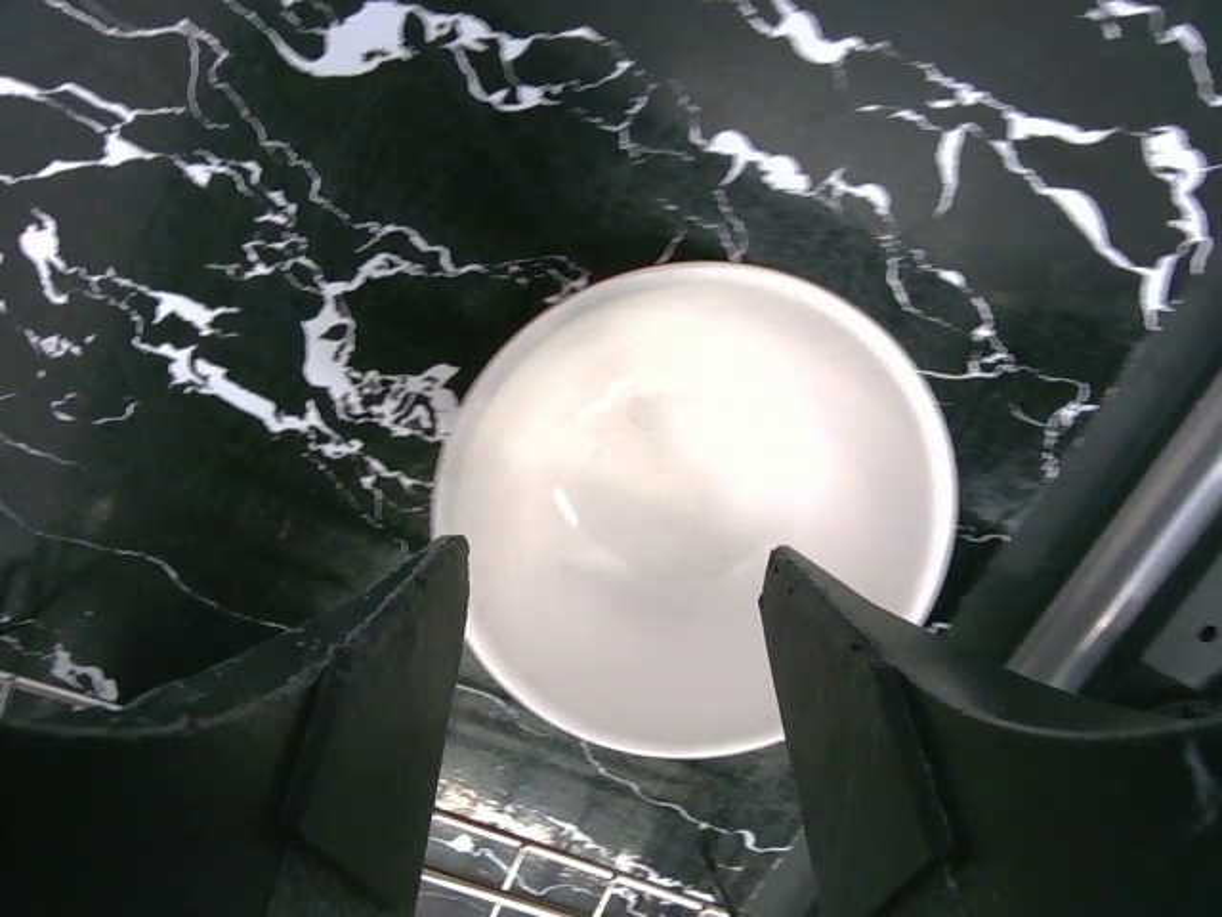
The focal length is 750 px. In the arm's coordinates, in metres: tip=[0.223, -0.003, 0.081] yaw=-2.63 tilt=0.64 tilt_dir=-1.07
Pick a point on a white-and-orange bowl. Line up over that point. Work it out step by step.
White-and-orange bowl: at (697, 497)
Where the gripper would land: (609, 492)
Error right in the picture ≈ 0.024 m
Error up in the picture ≈ -0.003 m
Picture right, in the arm's axes = (cos(yaw), sin(yaw)) = (cos(-2.63), sin(-2.63)) = (-0.872, -0.490)
Picture up, in the arm's axes = (-sin(yaw), cos(yaw)) = (0.490, -0.872)
Move = error right × picture right + error up × picture up = 0.024 × (-0.872, -0.490) + (-0.003) × (0.490, -0.872) = (-0.022, -0.009) m
Goal = tip + move = (0.223, -0.003) + (-0.022, -0.009) = (0.201, -0.012) m
Distance to move = √((-0.022)² + (-0.009)²) = 0.024 m
Already lined up (within 0.02 m)? 0.024 ≥ 0.02, so no
